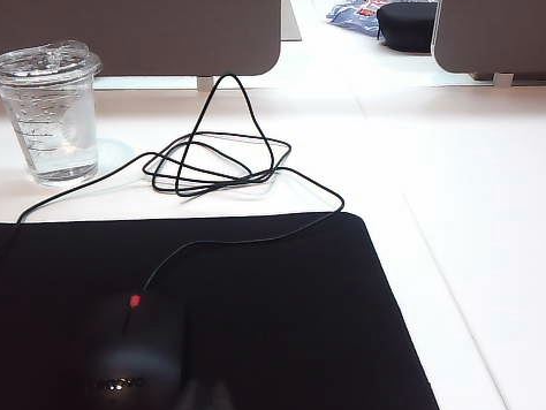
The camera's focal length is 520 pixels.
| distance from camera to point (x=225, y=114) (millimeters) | 630 |
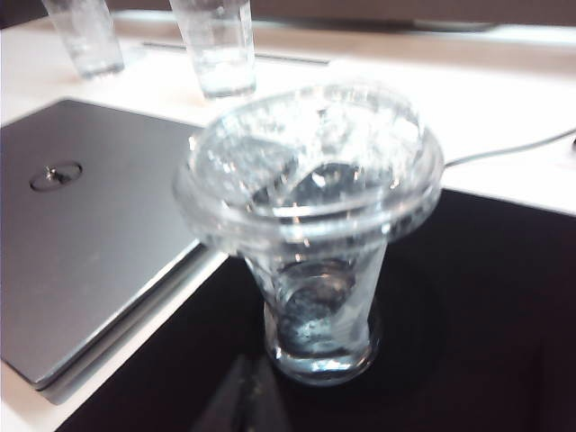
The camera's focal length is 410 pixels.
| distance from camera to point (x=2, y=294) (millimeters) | 233 |
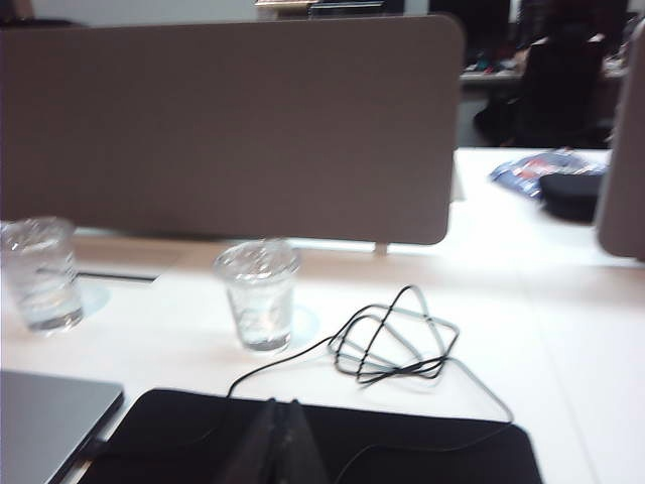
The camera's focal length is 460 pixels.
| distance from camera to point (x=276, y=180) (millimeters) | 695 |
